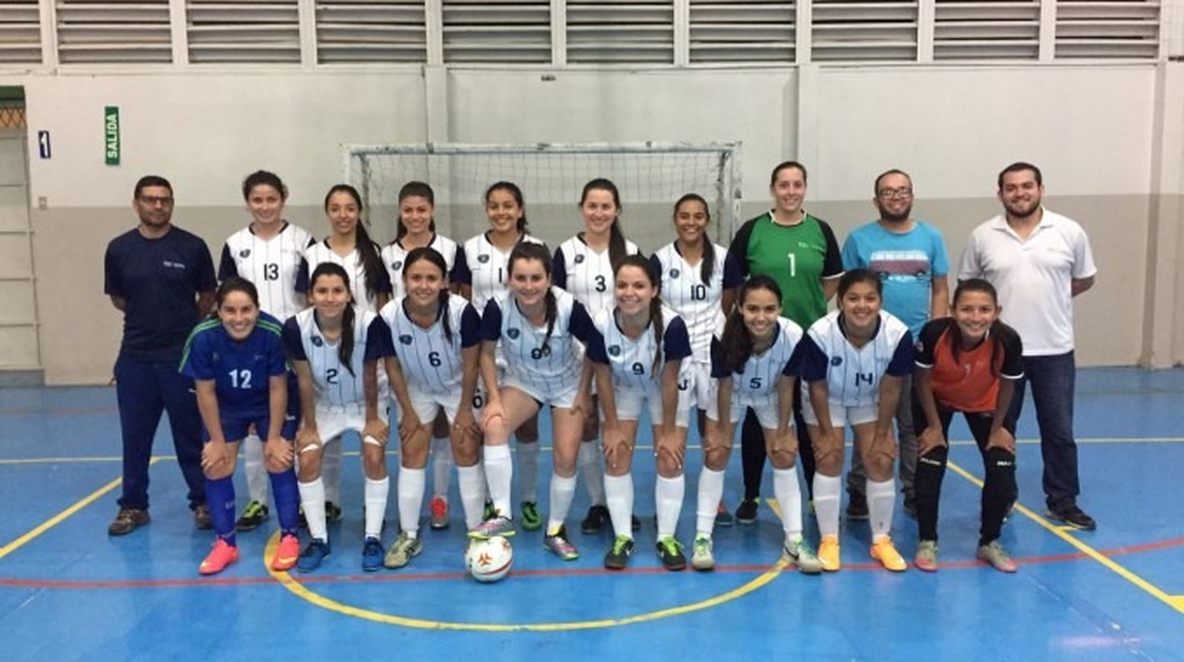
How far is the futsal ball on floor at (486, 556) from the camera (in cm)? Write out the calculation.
Edge pixels: (464, 558), (513, 558)
True size ~ 22.5 cm
Size in the image = 513 - 464 = 49 px
Focal length ~ 860 px
Distance = focal length * true size / size in the image = 860 * 22.5 / 49 = 394.9 cm
